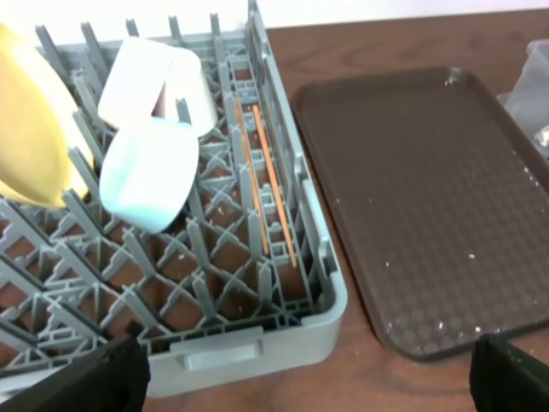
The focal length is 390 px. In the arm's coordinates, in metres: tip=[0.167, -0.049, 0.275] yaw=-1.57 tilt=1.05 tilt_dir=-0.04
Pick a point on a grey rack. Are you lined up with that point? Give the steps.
Grey rack: at (42, 282)
Going straight down, the gripper lands: below the image
Offset right in the image ~ -0.229 m
Offset up in the image ~ 0.130 m
Image right, in the arm's axes = (cos(yaw), sin(yaw)) = (cos(-1.57), sin(-1.57)) = (0.001, -1.000)
Image up, in the arm's axes = (-sin(yaw), cos(yaw)) = (1.000, 0.001)
Move = offset right * image right + offset up * image up = -0.229 * (0.001, -1.000) + 0.130 * (1.000, 0.001) = (0.130, 0.229) m
New position = tip + move = (0.167, -0.049) + (0.130, 0.229) = (0.297, 0.180) m
Distance to move = sqrt(0.130**2 + 0.229**2) = 0.263 m
Lined up (within 0.02 m)? 0.263 >= 0.02, so no
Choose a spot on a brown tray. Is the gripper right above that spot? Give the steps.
Brown tray: at (481, 255)
Going straight down, the gripper lands: below the image
Offset right in the image ~ 0.221 m
Offset up in the image ~ 0.186 m
Image right, in the arm's axes = (cos(yaw), sin(yaw)) = (cos(-1.57), sin(-1.57)) = (0.001, -1.000)
Image up, in the arm's axes = (-sin(yaw), cos(yaw)) = (1.000, 0.001)
Move = offset right * image right + offset up * image up = 0.221 * (0.001, -1.000) + 0.186 * (1.000, 0.001) = (0.186, -0.221) m
New position = tip + move = (0.167, -0.049) + (0.186, -0.221) = (0.353, -0.270) m
Distance to move = sqrt(0.186**2 + (-0.221)**2) = 0.289 m
Lined up (within 0.02 m)? 0.289 >= 0.02, so no
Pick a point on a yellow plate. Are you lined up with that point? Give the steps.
Yellow plate: at (0, 106)
Going straight down, the gripper lands: below the image
Offset right in the image ~ -0.272 m
Offset up in the image ~ 0.261 m
Image right, in the arm's axes = (cos(yaw), sin(yaw)) = (cos(-1.57), sin(-1.57)) = (0.001, -1.000)
Image up, in the arm's axes = (-sin(yaw), cos(yaw)) = (1.000, 0.001)
Move = offset right * image right + offset up * image up = -0.272 * (0.001, -1.000) + 0.261 * (1.000, 0.001) = (0.261, 0.272) m
New position = tip + move = (0.167, -0.049) + (0.261, 0.272) = (0.428, 0.223) m
Distance to move = sqrt(0.261**2 + 0.272**2) = 0.377 m
Lined up (within 0.02 m)? 0.377 >= 0.02, so no
